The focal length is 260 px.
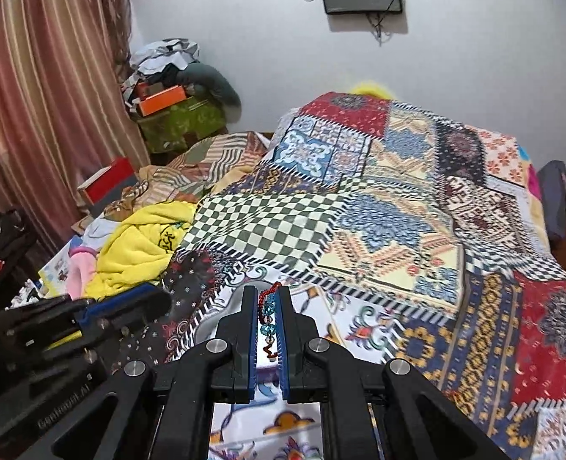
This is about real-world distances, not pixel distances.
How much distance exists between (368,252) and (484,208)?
378mm

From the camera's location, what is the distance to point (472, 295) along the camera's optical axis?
0.22m

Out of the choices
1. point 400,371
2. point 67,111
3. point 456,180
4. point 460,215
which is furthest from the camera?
point 67,111

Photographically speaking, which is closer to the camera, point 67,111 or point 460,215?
point 460,215

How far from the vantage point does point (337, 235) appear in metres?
0.32

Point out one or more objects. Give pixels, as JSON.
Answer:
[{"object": "tin", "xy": [227, 310]}]

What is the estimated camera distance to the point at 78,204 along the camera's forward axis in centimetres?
132.8

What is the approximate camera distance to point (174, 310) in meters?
0.30

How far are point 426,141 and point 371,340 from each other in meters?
0.55

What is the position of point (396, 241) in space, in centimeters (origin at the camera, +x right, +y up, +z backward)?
(13.4, -1.3, -28.8)

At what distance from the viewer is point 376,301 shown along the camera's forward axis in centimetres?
24.9

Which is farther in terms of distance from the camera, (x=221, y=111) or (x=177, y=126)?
(x=221, y=111)

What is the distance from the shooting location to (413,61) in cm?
99.8

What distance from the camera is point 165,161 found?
1.64 metres

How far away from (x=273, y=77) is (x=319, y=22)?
0.47 meters

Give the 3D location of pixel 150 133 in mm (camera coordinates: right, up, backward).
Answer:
(-866, 650, -1492)

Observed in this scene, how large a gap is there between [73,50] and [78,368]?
202.4 centimetres

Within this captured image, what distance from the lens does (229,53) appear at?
1379mm
